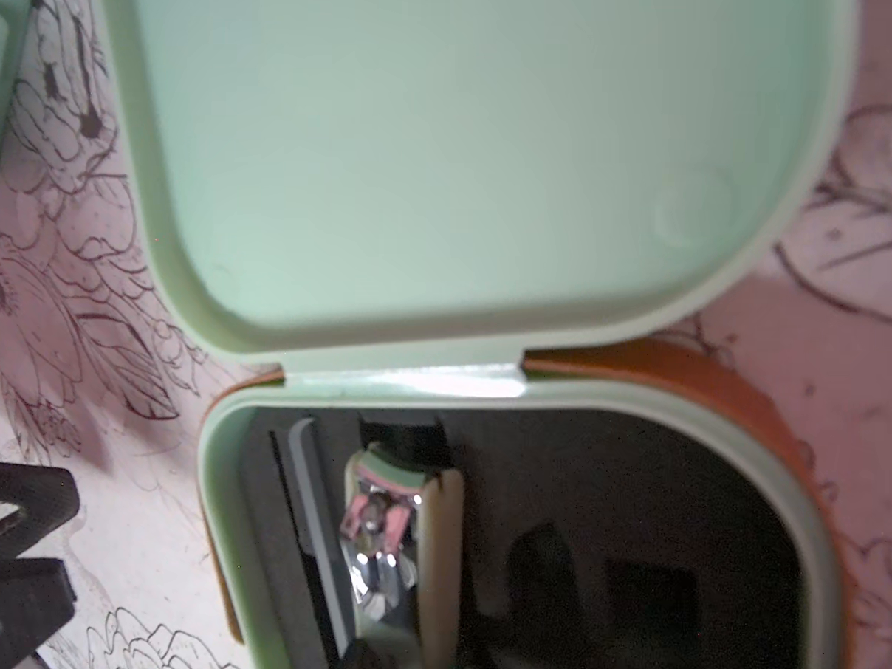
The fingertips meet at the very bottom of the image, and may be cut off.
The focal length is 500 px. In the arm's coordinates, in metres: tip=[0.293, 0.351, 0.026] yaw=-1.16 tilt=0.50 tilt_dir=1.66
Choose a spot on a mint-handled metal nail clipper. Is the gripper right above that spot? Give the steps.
Mint-handled metal nail clipper: pixel (393, 556)
Going straight down, the gripper lands at: (418, 666)
Error right in the image ≈ -0.001 m
Error up in the image ≈ 0.027 m
Image right, in the arm's axes = (cos(yaw), sin(yaw)) = (cos(-1.16), sin(-1.16)) = (0.399, -0.917)
Image up, in the arm's axes = (-sin(yaw), cos(yaw)) = (0.917, 0.399)
Move = error right · image right + error up · image up = -0.001 · (0.399, -0.917) + 0.027 · (0.917, 0.399) = (0.024, 0.012) m
Goal = tip + move = (0.293, 0.351) + (0.024, 0.012) = (0.317, 0.363) m
Length of the move = √(0.024² + 0.012²) = 0.027 m
Lined up (within 0.02 m)? 0.027 ≥ 0.02, so no
